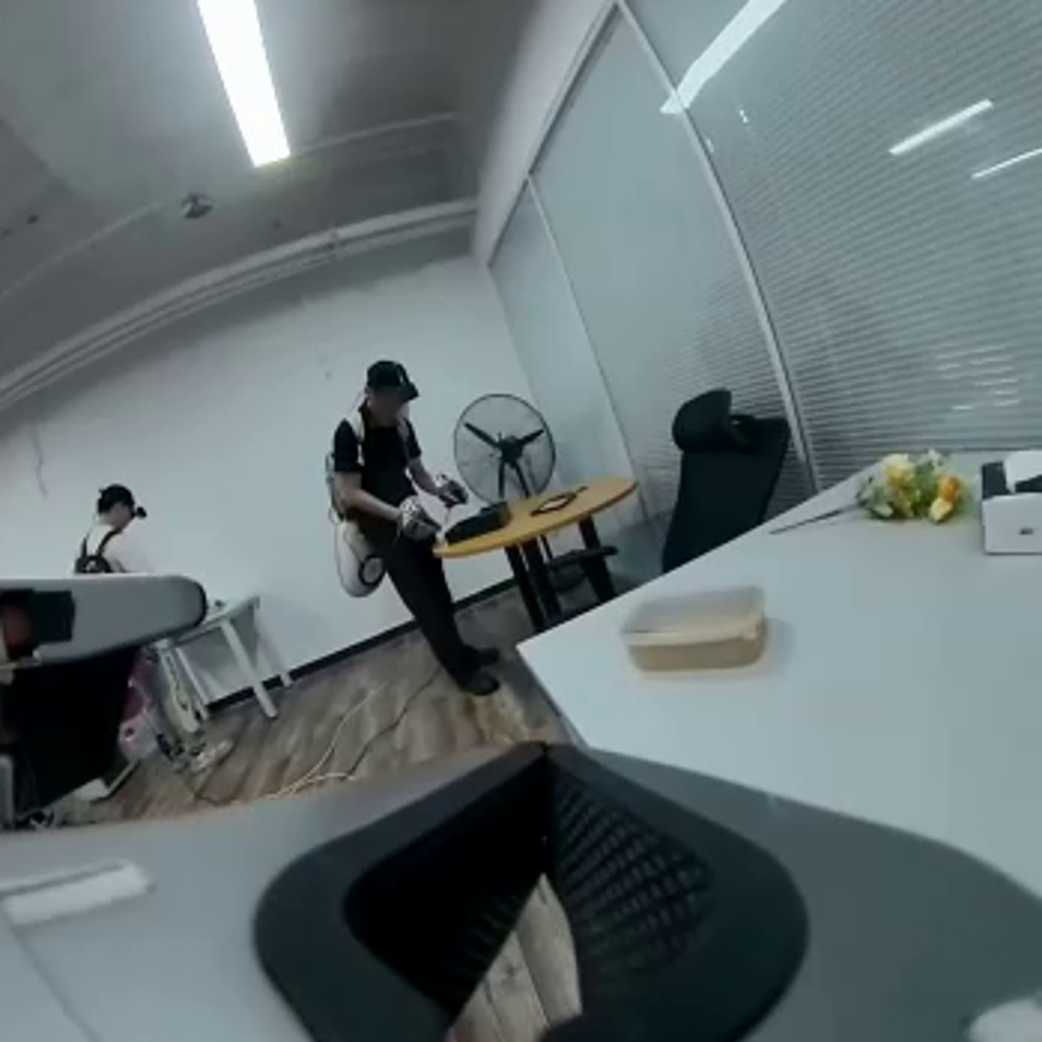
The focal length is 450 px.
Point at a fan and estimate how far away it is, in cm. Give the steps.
Position in the image: (503, 443)
Endpoints: (455, 447), (553, 447)
Apparent size = 553 − 455 = 98 px
True size ≈ 66.6 cm
Distance from the camera = focal length × true size ÷ apparent size = 450 × 66.6 ÷ 98 = 305.8 cm
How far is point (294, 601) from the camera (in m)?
2.95
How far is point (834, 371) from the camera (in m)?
1.01
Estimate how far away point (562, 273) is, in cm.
205.8
